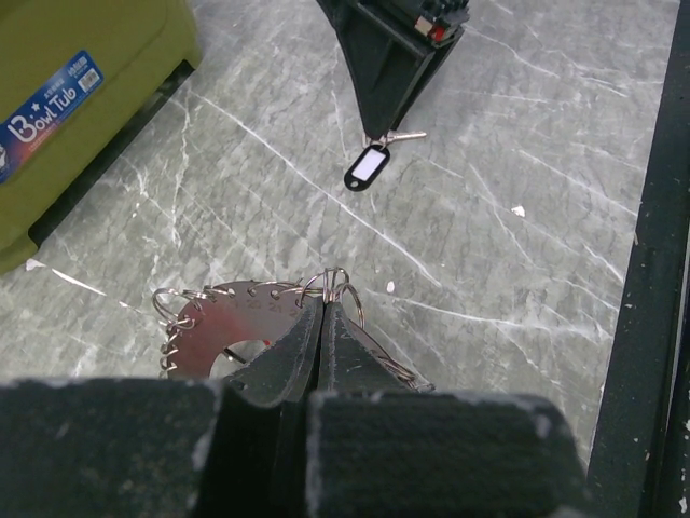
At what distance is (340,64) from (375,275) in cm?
24.2

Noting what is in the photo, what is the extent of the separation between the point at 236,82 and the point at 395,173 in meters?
0.21

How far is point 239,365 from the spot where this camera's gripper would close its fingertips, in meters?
0.14

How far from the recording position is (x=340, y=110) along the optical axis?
0.38m

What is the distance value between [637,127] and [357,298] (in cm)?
25.2

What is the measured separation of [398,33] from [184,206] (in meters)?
0.21

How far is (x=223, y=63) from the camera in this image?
0.45 m

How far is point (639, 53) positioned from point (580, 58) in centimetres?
4.7

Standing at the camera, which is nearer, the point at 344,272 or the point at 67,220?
the point at 344,272

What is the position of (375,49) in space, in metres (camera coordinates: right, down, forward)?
(0.021, -0.137, 0.271)

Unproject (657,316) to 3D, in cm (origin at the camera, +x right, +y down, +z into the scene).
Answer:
(18.5, 3.3, 24.7)

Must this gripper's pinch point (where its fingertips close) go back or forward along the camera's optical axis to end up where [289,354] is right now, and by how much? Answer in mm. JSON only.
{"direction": "back", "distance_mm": 53}

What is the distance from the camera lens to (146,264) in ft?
1.06

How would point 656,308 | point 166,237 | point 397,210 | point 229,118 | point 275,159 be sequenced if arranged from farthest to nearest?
point 229,118
point 275,159
point 166,237
point 397,210
point 656,308

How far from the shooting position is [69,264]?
1.107 ft

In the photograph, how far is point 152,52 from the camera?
15.07 inches

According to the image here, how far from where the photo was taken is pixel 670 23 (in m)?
0.37

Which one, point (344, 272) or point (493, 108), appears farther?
point (493, 108)

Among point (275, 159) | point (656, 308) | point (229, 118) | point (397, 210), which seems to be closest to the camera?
point (656, 308)

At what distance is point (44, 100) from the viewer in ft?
1.01

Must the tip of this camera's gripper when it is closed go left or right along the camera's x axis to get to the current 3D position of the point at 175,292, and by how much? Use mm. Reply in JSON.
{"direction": "left", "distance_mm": 116}

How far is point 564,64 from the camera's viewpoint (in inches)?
14.34

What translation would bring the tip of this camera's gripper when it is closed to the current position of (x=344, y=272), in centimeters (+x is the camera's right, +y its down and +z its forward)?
(0.6, -1.0, 13.6)

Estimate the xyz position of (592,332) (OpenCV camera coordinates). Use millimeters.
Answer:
(146, 42, 245)

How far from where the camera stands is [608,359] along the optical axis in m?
0.24

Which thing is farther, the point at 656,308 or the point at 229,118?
the point at 229,118

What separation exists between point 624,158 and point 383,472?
352 mm
